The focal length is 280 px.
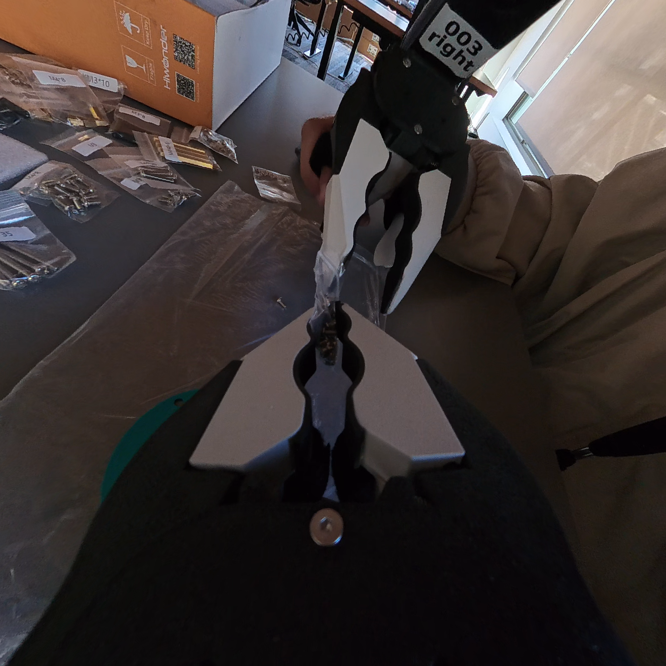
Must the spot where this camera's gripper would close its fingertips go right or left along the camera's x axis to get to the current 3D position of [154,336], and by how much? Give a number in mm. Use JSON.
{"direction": "left", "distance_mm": 101}

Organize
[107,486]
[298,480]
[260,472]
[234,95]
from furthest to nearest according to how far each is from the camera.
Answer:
[234,95], [298,480], [107,486], [260,472]

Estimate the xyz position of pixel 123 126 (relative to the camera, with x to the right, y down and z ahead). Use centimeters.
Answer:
(-17.5, -17.2, 23.3)

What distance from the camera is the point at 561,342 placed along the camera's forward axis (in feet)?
0.981

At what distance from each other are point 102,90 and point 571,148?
3.658 m

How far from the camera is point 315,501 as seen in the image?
14.5 cm

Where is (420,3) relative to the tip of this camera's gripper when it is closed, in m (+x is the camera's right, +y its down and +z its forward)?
(0.453, -1.694, 1.298)

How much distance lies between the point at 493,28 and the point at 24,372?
0.285 metres

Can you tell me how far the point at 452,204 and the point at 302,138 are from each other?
0.125 m

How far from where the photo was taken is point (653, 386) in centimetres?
21.9

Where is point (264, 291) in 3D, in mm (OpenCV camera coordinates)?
(-50, -31, 206)

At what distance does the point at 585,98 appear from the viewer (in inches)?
101.60

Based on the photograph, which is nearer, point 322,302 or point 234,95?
point 322,302

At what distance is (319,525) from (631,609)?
10.17 inches

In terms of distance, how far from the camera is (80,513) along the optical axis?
110 millimetres

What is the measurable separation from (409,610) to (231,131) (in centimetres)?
39.0

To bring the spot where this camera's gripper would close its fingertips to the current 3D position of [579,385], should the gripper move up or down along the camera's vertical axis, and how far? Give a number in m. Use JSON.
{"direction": "down", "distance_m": 0.065}

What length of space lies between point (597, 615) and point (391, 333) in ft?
0.637

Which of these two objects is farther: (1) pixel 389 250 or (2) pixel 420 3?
(2) pixel 420 3

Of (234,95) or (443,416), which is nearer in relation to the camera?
(443,416)

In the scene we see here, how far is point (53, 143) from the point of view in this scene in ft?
0.660

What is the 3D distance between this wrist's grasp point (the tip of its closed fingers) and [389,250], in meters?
0.086

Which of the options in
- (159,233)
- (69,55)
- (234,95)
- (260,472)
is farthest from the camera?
(234,95)

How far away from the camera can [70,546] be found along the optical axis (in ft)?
0.343

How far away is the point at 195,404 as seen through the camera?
3.09 inches

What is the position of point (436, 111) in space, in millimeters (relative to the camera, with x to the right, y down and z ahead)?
(67, -143, 180)

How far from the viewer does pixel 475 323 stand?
11.42 inches
